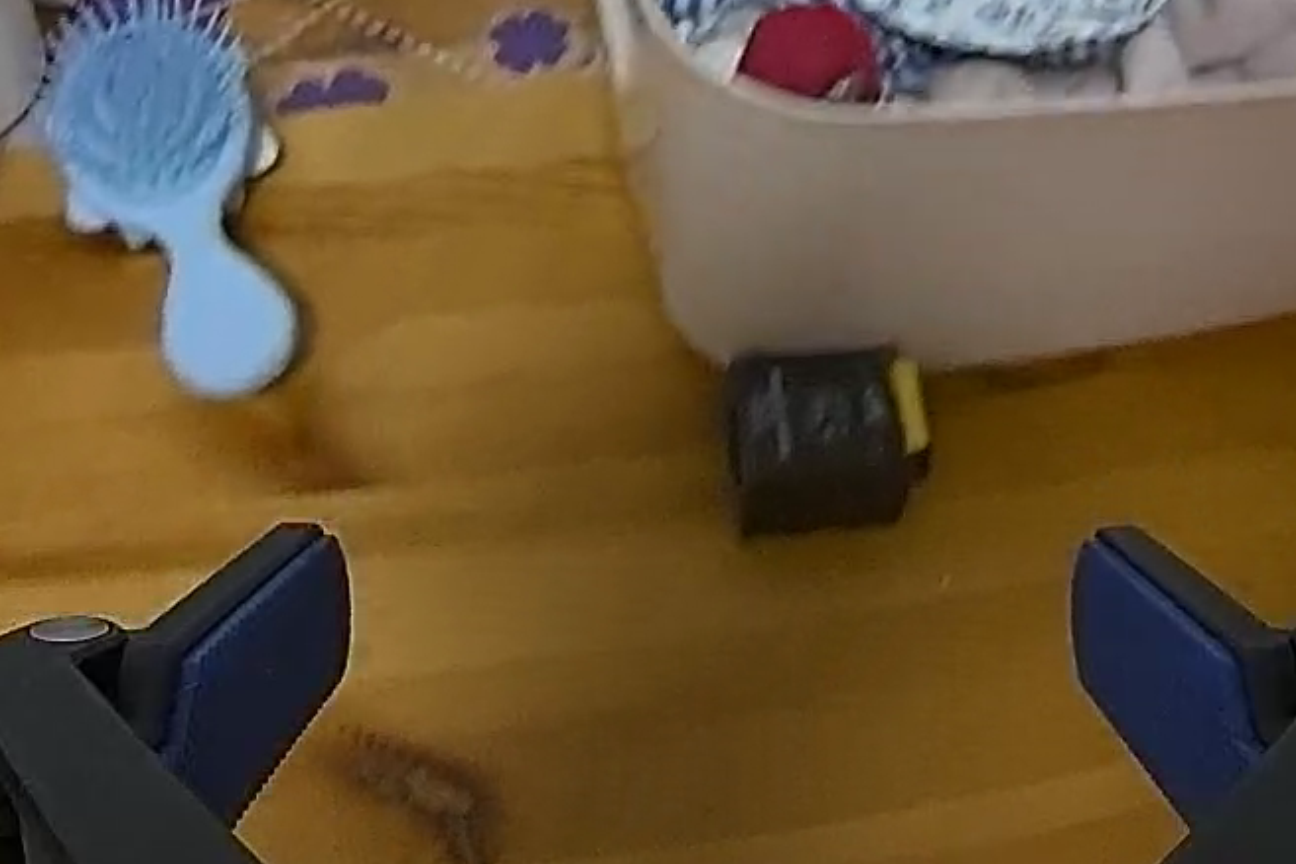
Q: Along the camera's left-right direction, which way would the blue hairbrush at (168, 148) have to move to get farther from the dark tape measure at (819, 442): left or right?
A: Left.
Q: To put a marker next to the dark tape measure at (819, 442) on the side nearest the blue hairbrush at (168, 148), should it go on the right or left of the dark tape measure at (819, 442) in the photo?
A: Left.
